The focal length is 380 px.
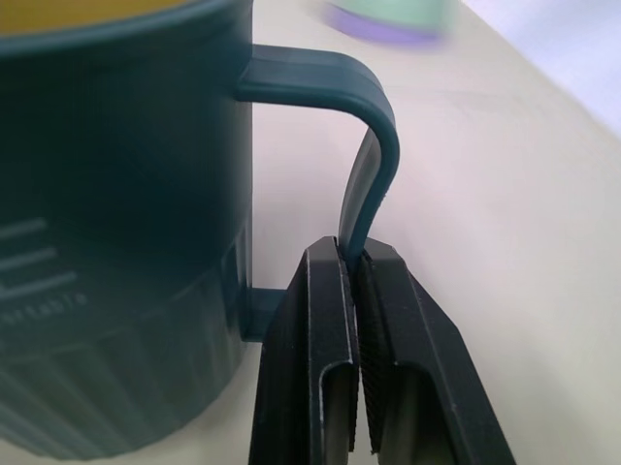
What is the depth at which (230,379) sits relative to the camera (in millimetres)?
111

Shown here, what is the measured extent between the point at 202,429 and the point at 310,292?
6.7 centimetres

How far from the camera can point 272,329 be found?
0.068 meters

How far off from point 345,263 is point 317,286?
12mm

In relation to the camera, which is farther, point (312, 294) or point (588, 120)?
point (588, 120)

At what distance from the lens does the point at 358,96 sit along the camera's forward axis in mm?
64

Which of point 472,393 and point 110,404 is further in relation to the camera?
point 110,404

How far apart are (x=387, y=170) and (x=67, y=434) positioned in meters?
0.092

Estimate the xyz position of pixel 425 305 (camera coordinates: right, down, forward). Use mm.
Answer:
(21, 13, 68)

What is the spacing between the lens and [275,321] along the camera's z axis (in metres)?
0.069

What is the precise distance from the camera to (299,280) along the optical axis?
7.5cm

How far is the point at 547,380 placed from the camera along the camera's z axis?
13.7 cm

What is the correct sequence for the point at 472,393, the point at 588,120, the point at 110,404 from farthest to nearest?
the point at 588,120 → the point at 110,404 → the point at 472,393

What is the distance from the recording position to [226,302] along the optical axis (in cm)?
8.5

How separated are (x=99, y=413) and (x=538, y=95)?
1.334 feet

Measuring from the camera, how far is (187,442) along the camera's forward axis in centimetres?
10.5

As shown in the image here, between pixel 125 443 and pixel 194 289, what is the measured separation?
5.2 cm

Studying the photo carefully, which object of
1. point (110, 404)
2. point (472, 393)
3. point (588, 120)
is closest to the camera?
point (472, 393)

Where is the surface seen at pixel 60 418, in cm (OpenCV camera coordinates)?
(-5.3, 4.0, 8.1)

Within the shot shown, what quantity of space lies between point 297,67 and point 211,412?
0.096 m

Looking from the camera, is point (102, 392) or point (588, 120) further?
point (588, 120)

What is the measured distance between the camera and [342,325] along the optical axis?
2.45 inches

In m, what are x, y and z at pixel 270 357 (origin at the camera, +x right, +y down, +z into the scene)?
(-0.006, 0.021, 0.063)
